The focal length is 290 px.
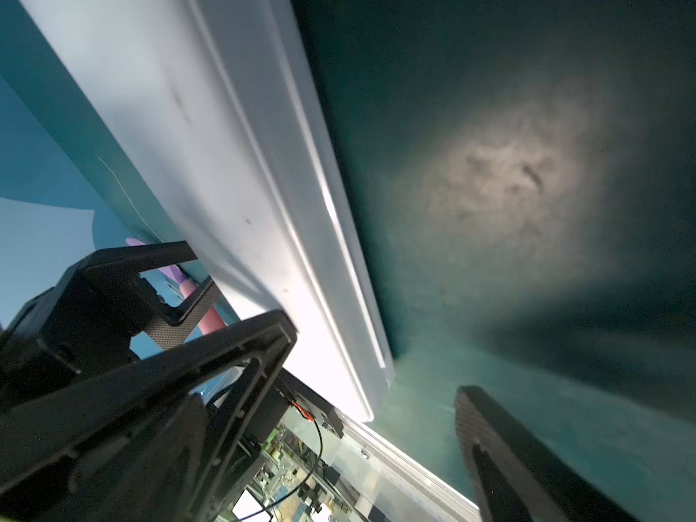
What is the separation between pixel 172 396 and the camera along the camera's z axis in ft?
0.31

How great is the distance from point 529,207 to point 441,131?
0.02 meters

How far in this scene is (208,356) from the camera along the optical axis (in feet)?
0.32

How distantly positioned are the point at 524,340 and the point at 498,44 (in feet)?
0.23

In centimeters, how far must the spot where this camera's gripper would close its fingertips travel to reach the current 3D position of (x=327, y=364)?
3.5

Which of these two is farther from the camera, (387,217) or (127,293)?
(127,293)

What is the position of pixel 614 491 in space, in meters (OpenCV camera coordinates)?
(0.090, 0.073, 0.111)

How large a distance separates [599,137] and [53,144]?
1.835 ft

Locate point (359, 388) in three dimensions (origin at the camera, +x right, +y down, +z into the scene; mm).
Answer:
(5, 51, 129)

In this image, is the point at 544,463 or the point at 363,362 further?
the point at 363,362

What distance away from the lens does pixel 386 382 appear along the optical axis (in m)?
0.14

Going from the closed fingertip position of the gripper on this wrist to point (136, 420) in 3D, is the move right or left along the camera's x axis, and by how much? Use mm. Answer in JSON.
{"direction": "left", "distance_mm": 57}

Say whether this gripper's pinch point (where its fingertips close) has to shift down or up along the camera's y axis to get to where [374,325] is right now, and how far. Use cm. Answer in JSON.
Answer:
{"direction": "up", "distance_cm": 2.4}

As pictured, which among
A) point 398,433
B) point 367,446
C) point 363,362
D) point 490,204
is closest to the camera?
point 490,204

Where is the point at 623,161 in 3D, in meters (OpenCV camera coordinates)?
(0.044, -0.015, 0.051)

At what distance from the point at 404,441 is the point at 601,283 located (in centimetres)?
18.3

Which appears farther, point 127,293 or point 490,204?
point 127,293

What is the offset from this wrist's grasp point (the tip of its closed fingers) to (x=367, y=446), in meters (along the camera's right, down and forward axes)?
(0.025, 0.116, 0.189)

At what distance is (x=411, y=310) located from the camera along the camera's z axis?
0.358 ft

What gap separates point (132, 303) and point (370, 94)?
0.17 meters

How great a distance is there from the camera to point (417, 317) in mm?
110

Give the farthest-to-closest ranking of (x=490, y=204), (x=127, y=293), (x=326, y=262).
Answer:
(x=127, y=293) > (x=326, y=262) > (x=490, y=204)

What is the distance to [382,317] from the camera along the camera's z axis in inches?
4.89

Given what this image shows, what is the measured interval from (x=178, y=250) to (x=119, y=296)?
0.125 feet

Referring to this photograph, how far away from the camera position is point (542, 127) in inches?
2.13

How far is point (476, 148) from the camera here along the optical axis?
0.06 meters

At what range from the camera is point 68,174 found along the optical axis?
15.06 inches
